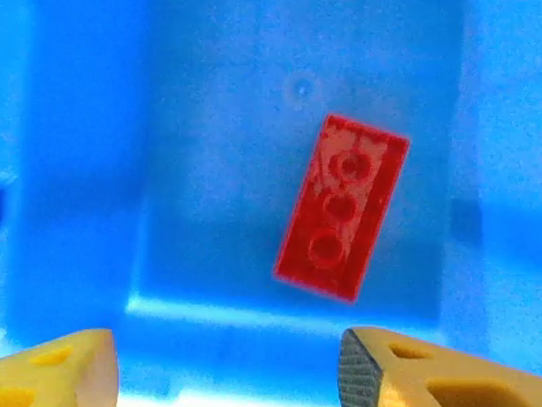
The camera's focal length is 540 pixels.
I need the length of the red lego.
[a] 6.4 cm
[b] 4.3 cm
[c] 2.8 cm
[a] 6.4 cm
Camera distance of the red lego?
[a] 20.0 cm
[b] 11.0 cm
[a] 20.0 cm
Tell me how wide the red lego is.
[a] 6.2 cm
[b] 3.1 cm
[b] 3.1 cm
